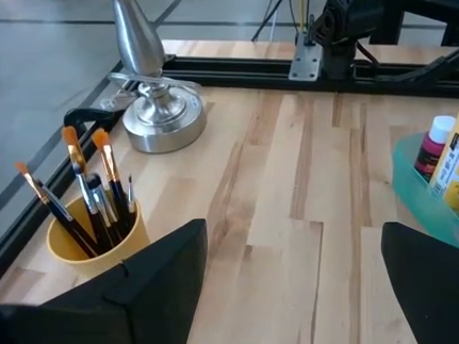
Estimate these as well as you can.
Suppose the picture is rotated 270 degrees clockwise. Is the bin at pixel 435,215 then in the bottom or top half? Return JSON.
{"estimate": "top"}

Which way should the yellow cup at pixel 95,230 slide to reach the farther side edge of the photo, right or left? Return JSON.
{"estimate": "right"}

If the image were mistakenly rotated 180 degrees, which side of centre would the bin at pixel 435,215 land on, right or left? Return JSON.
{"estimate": "left"}

